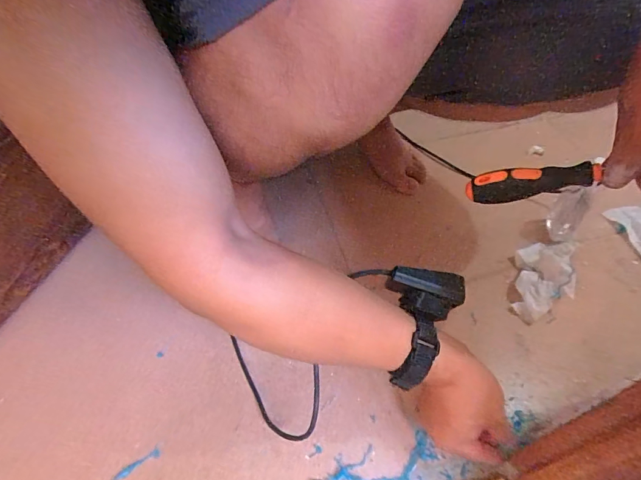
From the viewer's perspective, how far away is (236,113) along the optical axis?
22.7 cm

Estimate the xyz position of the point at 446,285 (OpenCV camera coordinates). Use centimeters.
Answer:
(11.6, 4.1, 34.6)

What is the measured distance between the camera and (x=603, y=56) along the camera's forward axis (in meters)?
0.350

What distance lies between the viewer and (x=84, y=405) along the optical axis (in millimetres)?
460

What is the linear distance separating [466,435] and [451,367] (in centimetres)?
5.8

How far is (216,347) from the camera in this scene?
1.614 feet

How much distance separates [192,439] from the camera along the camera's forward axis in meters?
0.428

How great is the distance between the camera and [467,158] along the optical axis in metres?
0.729

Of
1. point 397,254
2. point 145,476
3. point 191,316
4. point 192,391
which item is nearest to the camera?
point 145,476

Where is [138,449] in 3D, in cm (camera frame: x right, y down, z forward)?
(-19.0, 22.1, 42.3)

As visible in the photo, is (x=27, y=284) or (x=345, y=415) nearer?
(x=345, y=415)

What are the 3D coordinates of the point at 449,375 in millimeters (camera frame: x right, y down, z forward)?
(119, 123, 348)

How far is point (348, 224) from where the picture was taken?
601 mm

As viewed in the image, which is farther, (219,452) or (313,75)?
(219,452)

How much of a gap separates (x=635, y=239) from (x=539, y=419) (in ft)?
1.080

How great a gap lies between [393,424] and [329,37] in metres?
0.396

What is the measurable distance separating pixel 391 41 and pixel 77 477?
1.619 ft

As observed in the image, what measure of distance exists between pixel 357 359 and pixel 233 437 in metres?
0.209

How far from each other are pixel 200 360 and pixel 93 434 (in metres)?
0.128

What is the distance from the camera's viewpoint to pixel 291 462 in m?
0.406

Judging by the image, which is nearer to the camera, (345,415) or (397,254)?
(345,415)

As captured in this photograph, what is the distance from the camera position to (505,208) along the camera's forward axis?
1.982ft

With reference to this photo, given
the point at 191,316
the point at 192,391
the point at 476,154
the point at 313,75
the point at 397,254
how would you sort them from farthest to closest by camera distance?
the point at 476,154 > the point at 397,254 > the point at 191,316 > the point at 192,391 > the point at 313,75
